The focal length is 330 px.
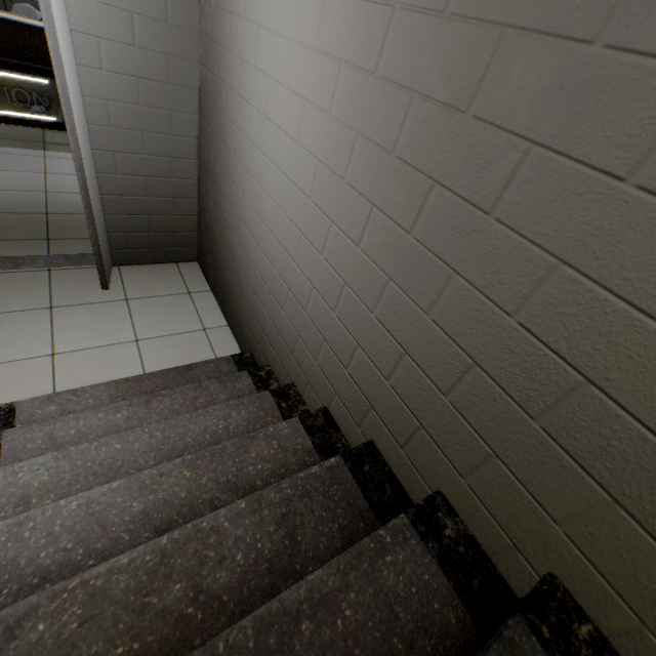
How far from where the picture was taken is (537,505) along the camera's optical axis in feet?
2.75

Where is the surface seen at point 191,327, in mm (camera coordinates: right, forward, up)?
(-1144, 2742, 4)

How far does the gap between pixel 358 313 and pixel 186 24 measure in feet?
7.88

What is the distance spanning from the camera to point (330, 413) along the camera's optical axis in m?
1.64

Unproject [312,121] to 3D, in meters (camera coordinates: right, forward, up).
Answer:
(-0.07, 1.36, 0.86)

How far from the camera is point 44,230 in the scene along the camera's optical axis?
314cm

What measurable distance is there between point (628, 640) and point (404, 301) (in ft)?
3.12

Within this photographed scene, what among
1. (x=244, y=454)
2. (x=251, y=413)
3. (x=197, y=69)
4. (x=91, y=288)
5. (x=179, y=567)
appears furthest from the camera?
(x=91, y=288)

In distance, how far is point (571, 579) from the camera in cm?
80

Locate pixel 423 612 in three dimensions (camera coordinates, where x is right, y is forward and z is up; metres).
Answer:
(0.25, 0.85, -0.73)

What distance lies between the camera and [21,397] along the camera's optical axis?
1.98m

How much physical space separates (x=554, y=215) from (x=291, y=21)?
54.3 inches

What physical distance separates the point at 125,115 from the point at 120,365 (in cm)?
179

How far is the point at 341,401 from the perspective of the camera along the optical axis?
1534 mm

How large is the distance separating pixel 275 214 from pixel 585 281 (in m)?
1.47

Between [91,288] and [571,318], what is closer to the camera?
[571,318]

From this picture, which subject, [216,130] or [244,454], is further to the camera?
[216,130]

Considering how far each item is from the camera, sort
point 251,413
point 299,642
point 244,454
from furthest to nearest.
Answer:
1. point 251,413
2. point 244,454
3. point 299,642

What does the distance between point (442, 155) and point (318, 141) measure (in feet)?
2.11

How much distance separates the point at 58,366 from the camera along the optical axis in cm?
218

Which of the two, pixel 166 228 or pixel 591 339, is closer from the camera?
pixel 591 339

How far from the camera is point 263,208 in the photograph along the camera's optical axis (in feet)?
6.17

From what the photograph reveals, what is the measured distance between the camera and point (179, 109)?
2.48m
